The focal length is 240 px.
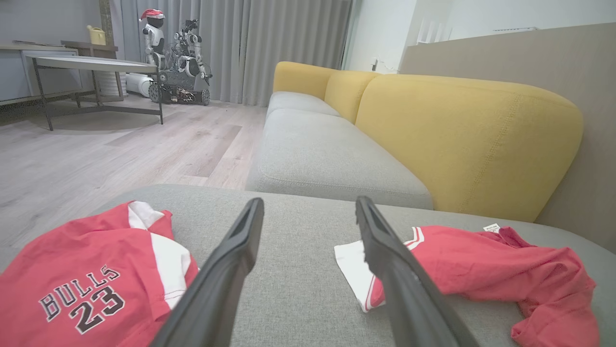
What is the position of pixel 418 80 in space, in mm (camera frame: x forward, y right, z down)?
(1019, 485, -454)

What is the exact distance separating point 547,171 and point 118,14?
4357 millimetres

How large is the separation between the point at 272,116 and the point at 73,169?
1.040 m

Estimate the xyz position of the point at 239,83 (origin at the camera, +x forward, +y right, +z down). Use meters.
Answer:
(3.416, -1.001, -1.462)

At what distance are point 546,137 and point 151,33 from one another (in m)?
3.739

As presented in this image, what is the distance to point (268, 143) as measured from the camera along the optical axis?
85.5 cm

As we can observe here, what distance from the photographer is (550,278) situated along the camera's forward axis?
26.2 centimetres

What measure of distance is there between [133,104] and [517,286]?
320.1 cm

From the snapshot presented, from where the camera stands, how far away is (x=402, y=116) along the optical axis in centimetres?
103.1

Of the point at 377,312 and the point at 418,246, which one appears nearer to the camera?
the point at 377,312

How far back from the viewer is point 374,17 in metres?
2.303

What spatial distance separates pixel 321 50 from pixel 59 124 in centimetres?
302.3

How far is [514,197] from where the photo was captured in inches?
25.79

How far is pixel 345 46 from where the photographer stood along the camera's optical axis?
3306 mm

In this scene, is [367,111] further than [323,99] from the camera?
No

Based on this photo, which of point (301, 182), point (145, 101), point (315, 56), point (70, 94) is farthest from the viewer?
point (315, 56)

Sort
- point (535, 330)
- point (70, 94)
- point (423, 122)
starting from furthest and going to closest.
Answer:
1. point (70, 94)
2. point (423, 122)
3. point (535, 330)

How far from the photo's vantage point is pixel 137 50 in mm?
3085

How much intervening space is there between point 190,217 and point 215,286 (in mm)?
335

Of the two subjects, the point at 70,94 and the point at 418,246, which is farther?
the point at 70,94

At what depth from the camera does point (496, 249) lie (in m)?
0.307

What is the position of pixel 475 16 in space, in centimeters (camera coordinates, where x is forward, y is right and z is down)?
(138.8, 103.1, -102.9)

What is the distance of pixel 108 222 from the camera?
0.265 metres
